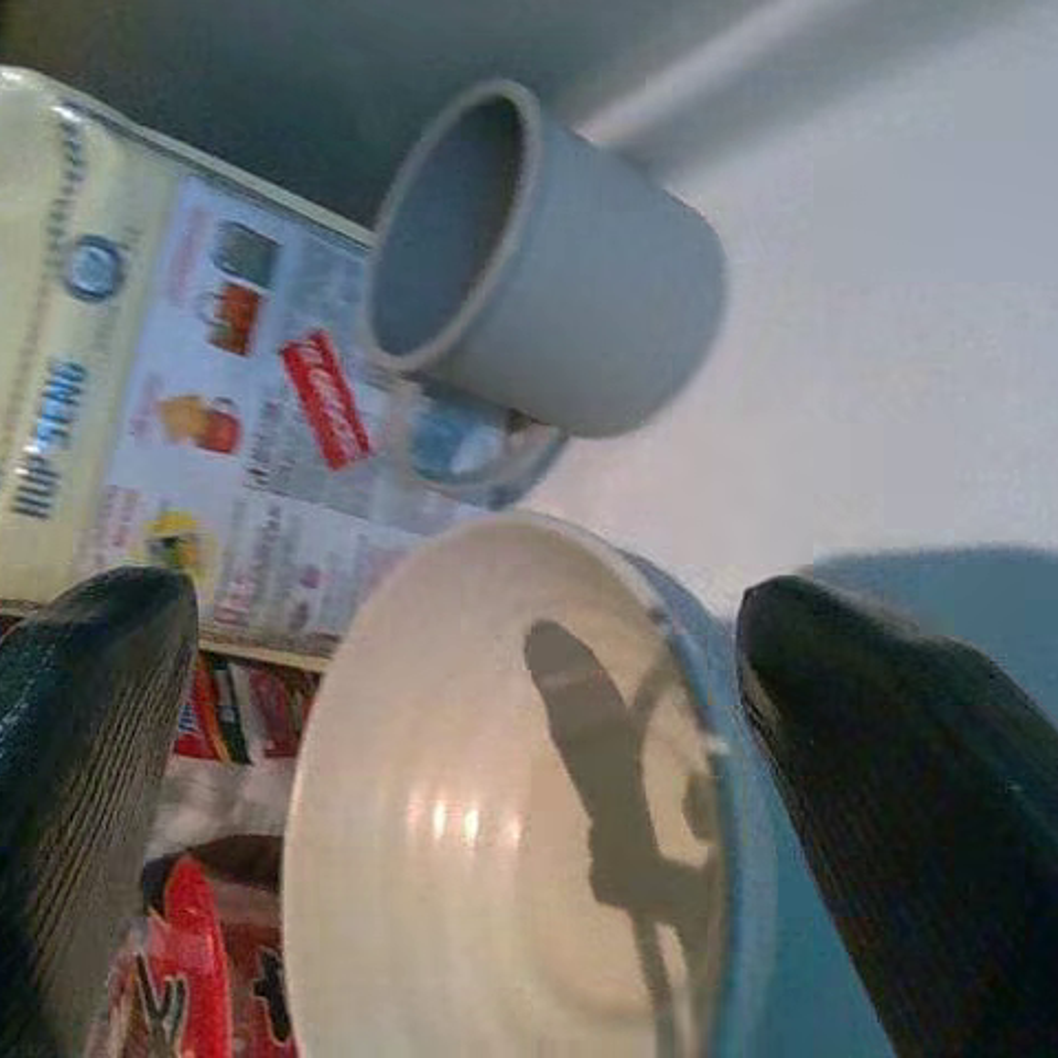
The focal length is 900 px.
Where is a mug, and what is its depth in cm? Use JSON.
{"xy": [545, 285], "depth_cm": 22.9}
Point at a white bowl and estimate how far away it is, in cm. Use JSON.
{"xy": [530, 865], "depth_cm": 24.9}
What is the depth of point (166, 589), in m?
0.093
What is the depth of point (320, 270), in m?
0.271
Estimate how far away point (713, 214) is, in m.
0.264
